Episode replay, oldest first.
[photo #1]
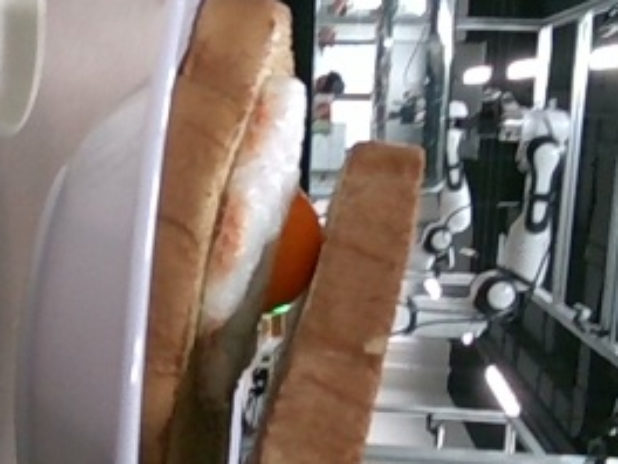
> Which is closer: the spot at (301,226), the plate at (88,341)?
The plate at (88,341)
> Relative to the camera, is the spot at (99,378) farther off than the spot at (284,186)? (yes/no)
No
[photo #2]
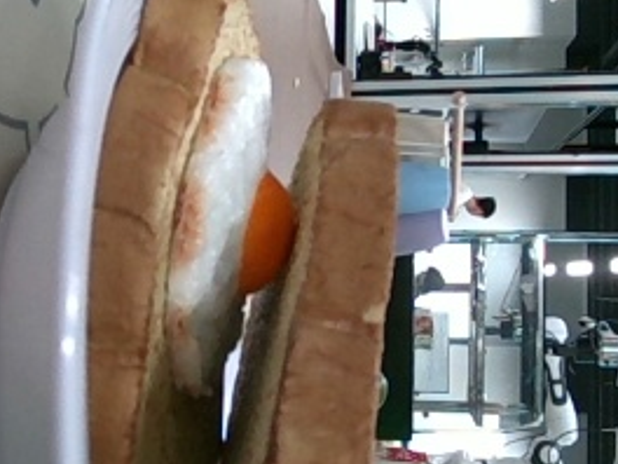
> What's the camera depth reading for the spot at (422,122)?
Approximately 128.4 centimeters
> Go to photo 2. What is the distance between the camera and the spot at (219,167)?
Approximately 18.3 centimeters
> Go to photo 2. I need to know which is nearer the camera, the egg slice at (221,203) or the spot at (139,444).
The spot at (139,444)
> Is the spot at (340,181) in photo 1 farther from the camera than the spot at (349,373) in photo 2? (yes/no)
Yes
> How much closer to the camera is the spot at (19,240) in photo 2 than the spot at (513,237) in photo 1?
232.4 centimeters
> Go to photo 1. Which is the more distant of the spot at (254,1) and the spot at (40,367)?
The spot at (254,1)
